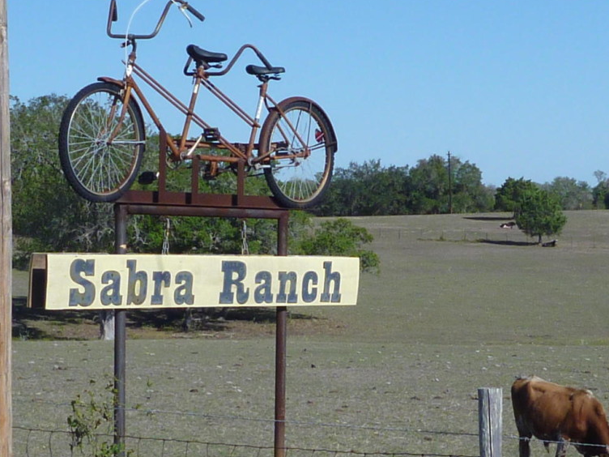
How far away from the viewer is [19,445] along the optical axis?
10.9 meters

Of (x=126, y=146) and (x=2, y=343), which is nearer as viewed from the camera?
(x=2, y=343)

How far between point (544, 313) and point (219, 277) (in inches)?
1385

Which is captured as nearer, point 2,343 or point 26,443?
point 2,343

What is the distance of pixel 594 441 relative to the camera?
9.34m

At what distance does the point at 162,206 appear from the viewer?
20.1 feet

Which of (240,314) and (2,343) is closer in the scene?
(2,343)

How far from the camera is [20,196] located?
36.3 meters

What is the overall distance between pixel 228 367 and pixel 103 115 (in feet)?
41.5

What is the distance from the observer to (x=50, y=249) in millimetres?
34116

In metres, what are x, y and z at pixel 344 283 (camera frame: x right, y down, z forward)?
(0.25, 0.35, 6.51)

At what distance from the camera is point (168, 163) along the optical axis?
256 inches

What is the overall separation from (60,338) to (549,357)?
1936 centimetres

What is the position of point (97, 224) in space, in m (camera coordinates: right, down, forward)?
(-6.65, -0.14, 33.18)

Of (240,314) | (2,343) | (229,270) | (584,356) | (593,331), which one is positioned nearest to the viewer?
(2,343)

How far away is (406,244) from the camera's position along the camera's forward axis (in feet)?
246

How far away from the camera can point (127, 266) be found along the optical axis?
18.8ft

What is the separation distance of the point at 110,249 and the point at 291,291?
28.7 meters

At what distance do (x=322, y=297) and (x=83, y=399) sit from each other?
8.73m

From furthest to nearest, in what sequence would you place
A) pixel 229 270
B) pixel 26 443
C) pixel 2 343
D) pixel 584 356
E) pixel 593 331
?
pixel 593 331, pixel 584 356, pixel 26 443, pixel 229 270, pixel 2 343

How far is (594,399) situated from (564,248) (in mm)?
66509

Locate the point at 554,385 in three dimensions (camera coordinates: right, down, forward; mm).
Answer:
(2404, 1508, 9879)

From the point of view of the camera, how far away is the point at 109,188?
6.13m
